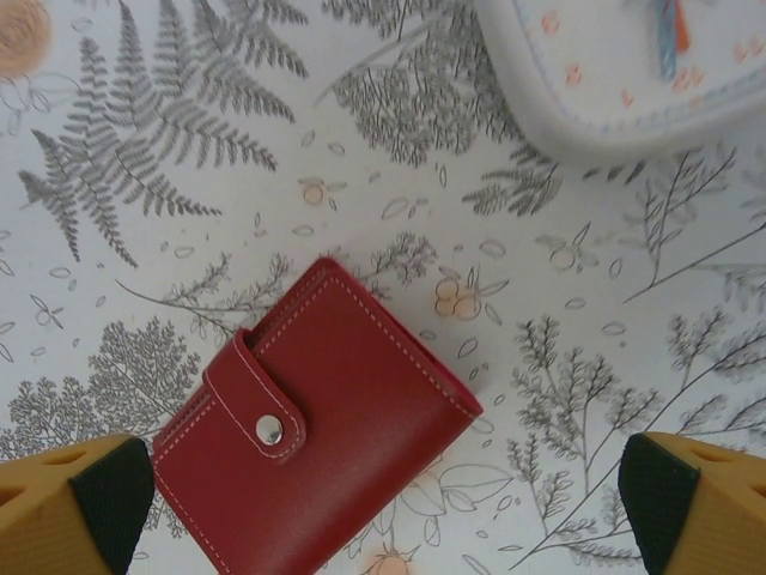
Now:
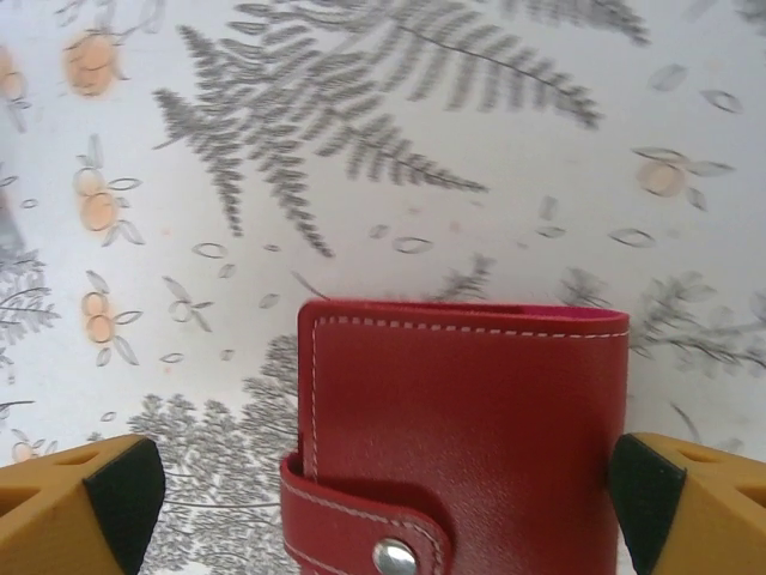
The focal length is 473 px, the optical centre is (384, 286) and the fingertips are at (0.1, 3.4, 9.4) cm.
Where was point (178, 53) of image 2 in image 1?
[33, 146]
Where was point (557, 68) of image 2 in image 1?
[251, 138]
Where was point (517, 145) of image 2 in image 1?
[236, 185]
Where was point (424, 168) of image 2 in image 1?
[186, 204]
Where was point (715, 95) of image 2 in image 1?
[333, 146]
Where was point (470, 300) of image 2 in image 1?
[220, 281]
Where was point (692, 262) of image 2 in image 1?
[335, 241]
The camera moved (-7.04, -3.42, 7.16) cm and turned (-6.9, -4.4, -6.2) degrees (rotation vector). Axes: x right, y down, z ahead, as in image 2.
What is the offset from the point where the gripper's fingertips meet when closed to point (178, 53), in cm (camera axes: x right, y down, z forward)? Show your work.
In image 1: (33, 146)
Lens distortion: small
Without the rotation = (33, 146) rotated by (6.9, 4.4, 6.2) degrees = (91, 55)
Shift in x = 91 - 178 = -87 px
Pixels from centre = 91 - 384 = -293 px
Depth = (focal length * move right - pixels from centre * move ahead) / shift = (473 * (-7.04) - (-293) * 7.16) / (-87) = (-3329.92 - (-2097.88)) / (-87) = -1232.04 / (-87) = 14.2 cm
Right of the camera = (x - centre x) * depth / focal length = (178 - 384) * 14.2 / 473 = -6.2 cm
Down from the camera = (y - centre y) * depth / focal length = (53 - 286) * 14.2 / 473 = -7.0 cm
Offset = (right, down, depth) - fingertips = (-6.2, -7.0, 14.2) - (0.1, 3.4, 9.4) = (-6.3, -10.4, 4.8) cm
If I closed now, would that point be between the fingertips? no
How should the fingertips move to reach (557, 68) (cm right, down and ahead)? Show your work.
In image 1: (251, 138)
Lens distortion: small
Without the rotation = (251, 138) rotated by (6.9, 4.4, 6.2) degrees = (304, 64)
Shift in x = 304 - 557 = -253 px
Pixels from centre = 304 - 384 = -80 px
Depth = (focal length * move right - pixels from centre * move ahead) / shift = (473 * (-7.04) - (-80) * 7.16) / (-253) = (-3329.92 - (-572.8)) / (-253) = -2757.12 / (-253) = 10.9 cm
Right of the camera = (x - centre x) * depth / focal length = (557 - 384) * 10.9 / 473 = 4.0 cm
Down from the camera = (y - centre y) * depth / focal length = (68 - 286) * 10.9 / 473 = -5.0 cm
Offset = (right, down, depth) - fingertips = (4.0, -5.0, 10.9) - (0.1, 3.4, 9.4) = (3.9, -8.4, 1.5) cm
If I closed now, would that point be between the fingertips? no
